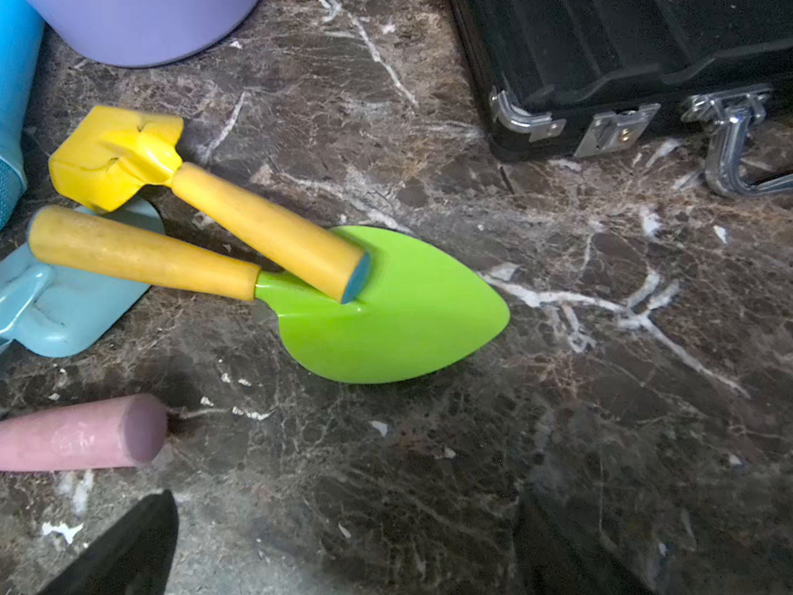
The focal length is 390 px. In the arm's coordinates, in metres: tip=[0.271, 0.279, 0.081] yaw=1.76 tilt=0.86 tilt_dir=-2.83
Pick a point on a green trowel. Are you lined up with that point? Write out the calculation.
Green trowel: at (391, 316)
Going straight down, the gripper lands at: (365, 489)
Gap right in the picture ≈ 0.013 m
Gap up in the picture ≈ 0.068 m
Picture right, in the arm's axes = (cos(yaw), sin(yaw)) = (cos(1.76), sin(1.76)) = (-0.188, 0.982)
Picture up, in the arm's axes = (-sin(yaw), cos(yaw)) = (-0.982, -0.188)
Move = gap right × picture right + gap up × picture up = 0.013 × (-0.188, 0.982) + 0.068 × (-0.982, -0.188) = (-0.069, 0.000) m
Goal = tip + move = (0.271, 0.279) + (-0.069, 0.000) = (0.202, 0.279) m
Distance to move = √((-0.069)² + 0.000²) = 0.069 m
Lined up (within 0.02 m)? 0.069 ≥ 0.02, so no
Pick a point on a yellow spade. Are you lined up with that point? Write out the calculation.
Yellow spade: at (115, 157)
Going straight down, the gripper lands at: (365, 489)
Gap right in the picture ≈ -0.122 m
Gap up in the picture ≈ 0.141 m
Picture right, in the arm's axes = (cos(yaw), sin(yaw)) = (cos(1.76), sin(1.76)) = (-0.188, 0.982)
Picture up, in the arm's axes = (-sin(yaw), cos(yaw)) = (-0.982, -0.188)
Move = gap right × picture right + gap up × picture up = -0.122 × (-0.188, 0.982) + 0.141 × (-0.982, -0.188) = (-0.116, -0.146) m
Goal = tip + move = (0.271, 0.279) + (-0.116, -0.146) = (0.155, 0.133) m
Distance to move = √((-0.116)² + (-0.146)²) = 0.186 m
Lined up (within 0.02 m)? 0.186 ≥ 0.02, so no
